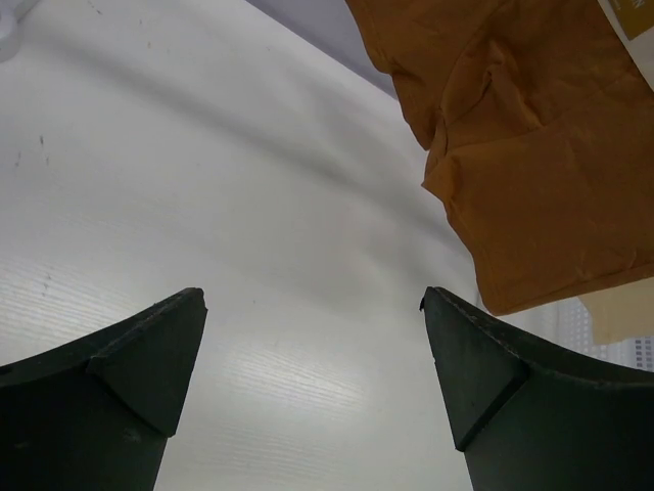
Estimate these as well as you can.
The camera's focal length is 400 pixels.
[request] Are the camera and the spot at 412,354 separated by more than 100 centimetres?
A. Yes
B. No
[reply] B.
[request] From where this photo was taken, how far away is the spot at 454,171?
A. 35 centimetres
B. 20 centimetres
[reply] A.
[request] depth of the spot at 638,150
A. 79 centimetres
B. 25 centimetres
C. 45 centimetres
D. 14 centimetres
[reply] B.
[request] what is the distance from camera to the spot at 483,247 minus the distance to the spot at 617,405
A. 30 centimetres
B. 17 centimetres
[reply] A.
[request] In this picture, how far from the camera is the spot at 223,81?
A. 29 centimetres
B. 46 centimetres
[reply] B.
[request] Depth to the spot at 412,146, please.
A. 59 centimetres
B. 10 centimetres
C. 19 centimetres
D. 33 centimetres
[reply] A.
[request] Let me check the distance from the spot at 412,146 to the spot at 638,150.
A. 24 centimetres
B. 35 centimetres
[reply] B.
